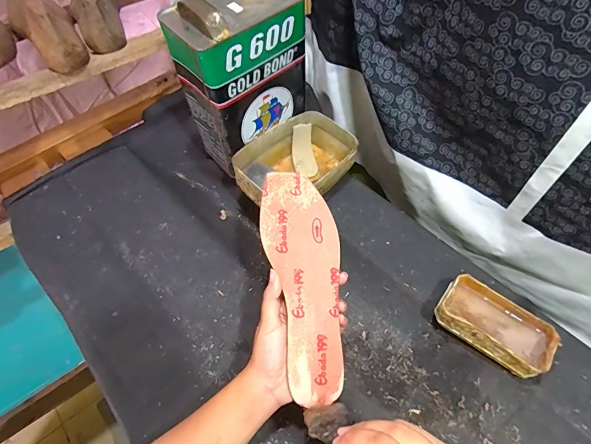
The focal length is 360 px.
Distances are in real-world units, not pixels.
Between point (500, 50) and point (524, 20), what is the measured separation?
1.73 inches

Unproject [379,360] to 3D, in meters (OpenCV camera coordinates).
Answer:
(0.109, 0.180, 0.462)

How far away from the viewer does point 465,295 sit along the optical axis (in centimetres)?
47.0

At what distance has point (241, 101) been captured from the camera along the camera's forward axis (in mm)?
489

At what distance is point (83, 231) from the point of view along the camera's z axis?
0.545 metres

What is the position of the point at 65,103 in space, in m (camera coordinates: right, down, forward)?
(-0.600, -0.308, 0.927)

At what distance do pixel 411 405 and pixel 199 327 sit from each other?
27.8cm

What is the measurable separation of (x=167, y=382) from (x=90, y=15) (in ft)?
1.551

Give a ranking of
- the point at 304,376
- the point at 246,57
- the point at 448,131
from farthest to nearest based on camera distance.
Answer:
the point at 448,131
the point at 246,57
the point at 304,376

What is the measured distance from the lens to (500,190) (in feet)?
1.997

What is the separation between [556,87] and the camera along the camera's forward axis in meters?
0.451

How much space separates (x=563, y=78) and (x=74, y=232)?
0.703 metres

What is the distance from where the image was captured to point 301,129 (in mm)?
594

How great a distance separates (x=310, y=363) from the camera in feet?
1.142

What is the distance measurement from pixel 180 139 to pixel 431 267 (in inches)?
19.04

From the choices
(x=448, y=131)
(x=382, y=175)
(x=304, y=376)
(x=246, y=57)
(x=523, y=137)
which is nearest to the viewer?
(x=304, y=376)

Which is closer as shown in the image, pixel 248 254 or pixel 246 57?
pixel 246 57

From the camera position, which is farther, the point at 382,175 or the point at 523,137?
the point at 382,175

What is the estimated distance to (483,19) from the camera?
468 millimetres

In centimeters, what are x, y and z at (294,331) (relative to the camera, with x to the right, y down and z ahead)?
(-0.1, 10.7, 35.0)

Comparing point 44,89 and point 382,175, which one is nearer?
point 44,89

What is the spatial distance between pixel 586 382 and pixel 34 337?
2.975 feet

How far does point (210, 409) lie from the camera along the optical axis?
350 millimetres
